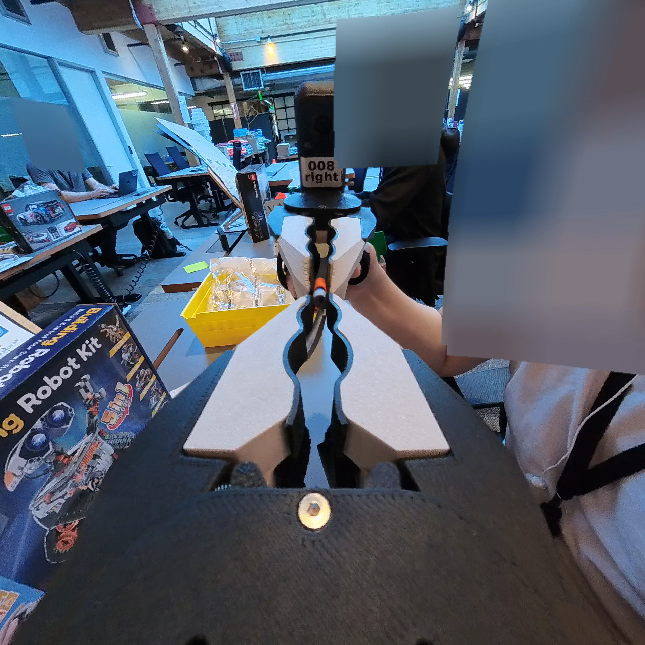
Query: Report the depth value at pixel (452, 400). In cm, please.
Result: 7.6 centimeters
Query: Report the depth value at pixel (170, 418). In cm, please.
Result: 7.2 centimeters
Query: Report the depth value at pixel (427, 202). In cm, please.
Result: 105.0 centimeters
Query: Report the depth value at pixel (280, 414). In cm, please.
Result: 7.3 centimeters
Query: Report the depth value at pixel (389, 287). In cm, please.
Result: 35.4 centimeters
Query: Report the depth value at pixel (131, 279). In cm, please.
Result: 275.0 centimeters
